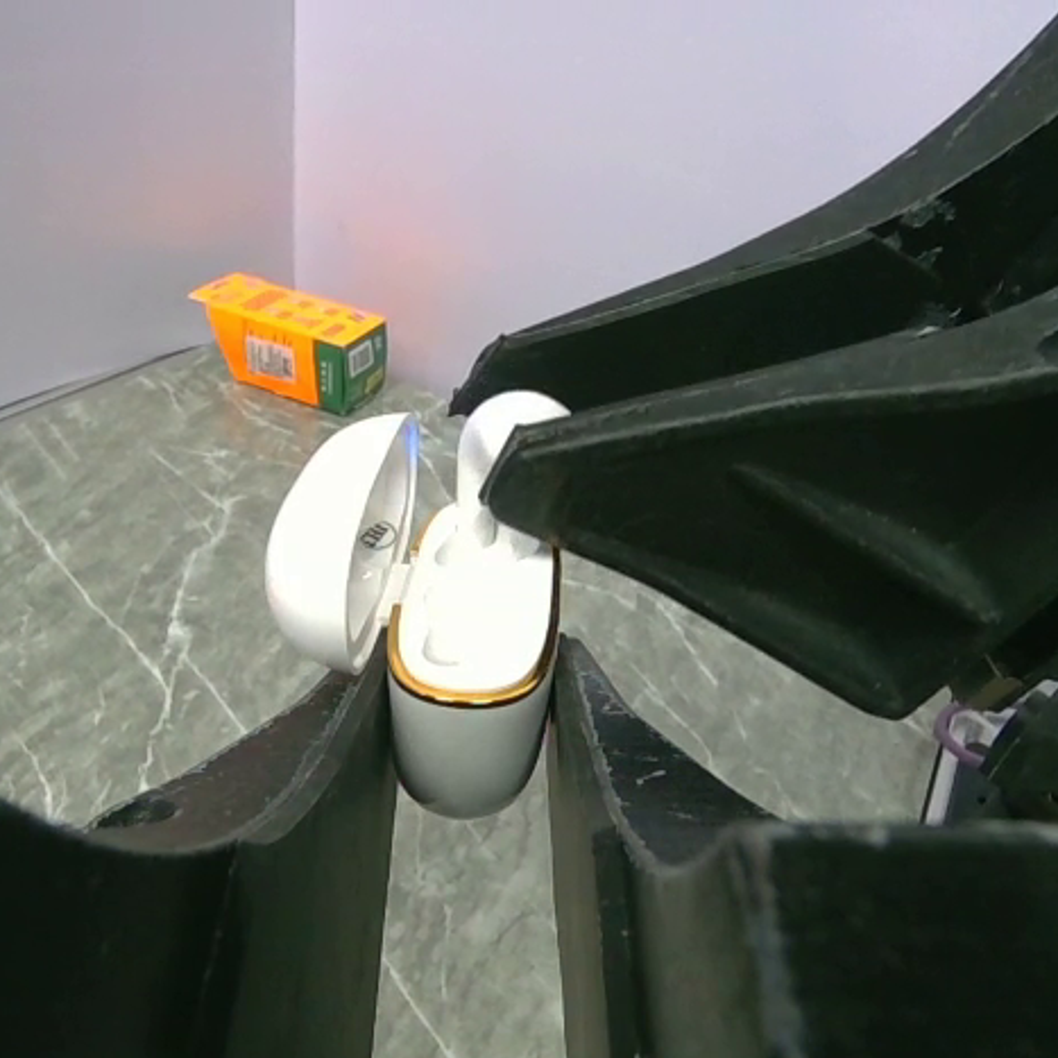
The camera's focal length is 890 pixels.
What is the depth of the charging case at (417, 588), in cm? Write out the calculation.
Physical size ~ 5.2 cm
Opposite edges: (314, 457), (541, 745)
Apparent size = sqrt((541 - 314)**2 + (745 - 457)**2) = 367 px
Depth = focal length * physical size / apparent size = 890 * 5.2 / 367 = 12.6 cm
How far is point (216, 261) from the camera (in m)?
0.837
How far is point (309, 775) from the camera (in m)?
0.087
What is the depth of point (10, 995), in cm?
4.0
